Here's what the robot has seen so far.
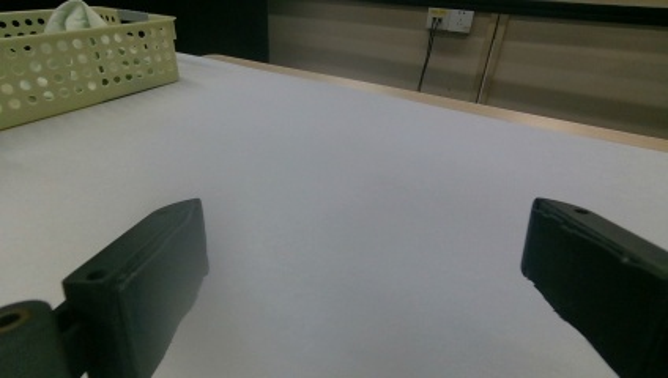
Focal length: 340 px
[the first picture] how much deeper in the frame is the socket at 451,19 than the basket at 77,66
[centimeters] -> Roughly 94.0 cm.
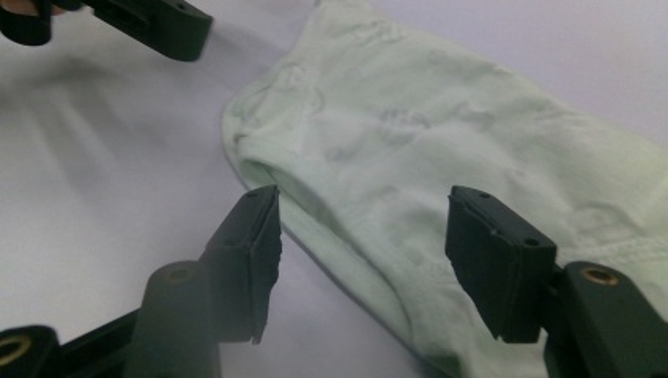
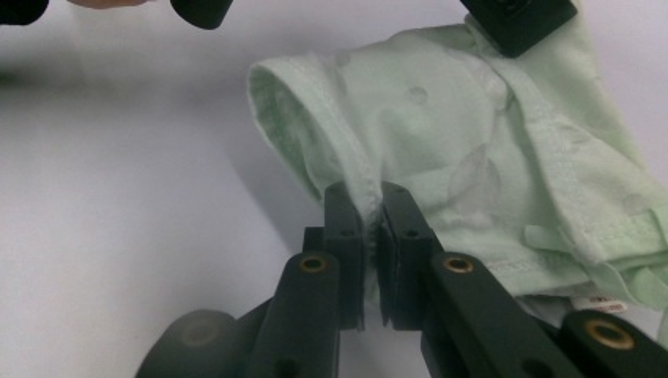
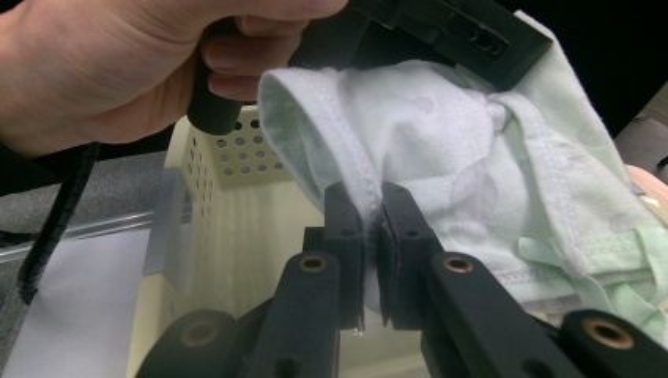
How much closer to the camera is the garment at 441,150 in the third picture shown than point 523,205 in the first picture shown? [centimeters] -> 15.5 cm.
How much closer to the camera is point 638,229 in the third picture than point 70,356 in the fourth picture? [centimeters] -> 13.0 cm.
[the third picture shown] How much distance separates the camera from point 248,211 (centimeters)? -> Roughly 14.6 cm.
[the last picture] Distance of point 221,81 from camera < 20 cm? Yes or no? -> Yes.
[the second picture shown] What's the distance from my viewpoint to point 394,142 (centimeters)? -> Roughly 16.0 cm.
